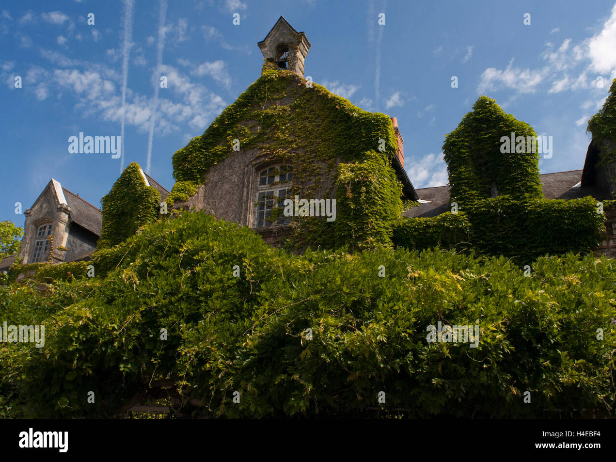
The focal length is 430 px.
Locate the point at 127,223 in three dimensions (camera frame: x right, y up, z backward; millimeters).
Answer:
(-7305, 296, -17638)

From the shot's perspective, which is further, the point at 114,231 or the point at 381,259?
the point at 114,231

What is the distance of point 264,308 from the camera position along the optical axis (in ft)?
25.1

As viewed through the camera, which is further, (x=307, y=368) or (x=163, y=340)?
(x=163, y=340)

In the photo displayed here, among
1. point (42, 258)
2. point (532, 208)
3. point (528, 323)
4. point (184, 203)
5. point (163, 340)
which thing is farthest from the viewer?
point (42, 258)

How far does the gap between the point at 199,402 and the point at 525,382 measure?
550 cm

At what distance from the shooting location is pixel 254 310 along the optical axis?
7.96m

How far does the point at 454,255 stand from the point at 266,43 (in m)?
13.8

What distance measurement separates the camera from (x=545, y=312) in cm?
594

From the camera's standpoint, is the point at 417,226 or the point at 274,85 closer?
the point at 417,226

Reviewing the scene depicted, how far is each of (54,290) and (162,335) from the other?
4.93m

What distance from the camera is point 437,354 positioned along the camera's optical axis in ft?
19.3

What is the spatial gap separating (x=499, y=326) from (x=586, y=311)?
113cm

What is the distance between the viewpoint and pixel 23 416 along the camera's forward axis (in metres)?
8.15

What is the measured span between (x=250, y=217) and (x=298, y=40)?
851 centimetres

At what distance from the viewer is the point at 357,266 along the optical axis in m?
7.68

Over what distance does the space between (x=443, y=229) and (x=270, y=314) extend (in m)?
6.28

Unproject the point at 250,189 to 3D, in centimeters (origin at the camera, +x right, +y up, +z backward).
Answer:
(-202, 144, -1521)

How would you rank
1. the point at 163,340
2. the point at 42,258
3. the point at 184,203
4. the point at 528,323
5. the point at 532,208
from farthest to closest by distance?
the point at 42,258 > the point at 184,203 > the point at 532,208 > the point at 163,340 > the point at 528,323

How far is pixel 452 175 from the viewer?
12.9 m

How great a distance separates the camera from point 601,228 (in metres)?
10.4

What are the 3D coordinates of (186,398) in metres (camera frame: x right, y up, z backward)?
(-2.13, -2.94, -7.66)

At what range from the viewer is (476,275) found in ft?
24.0
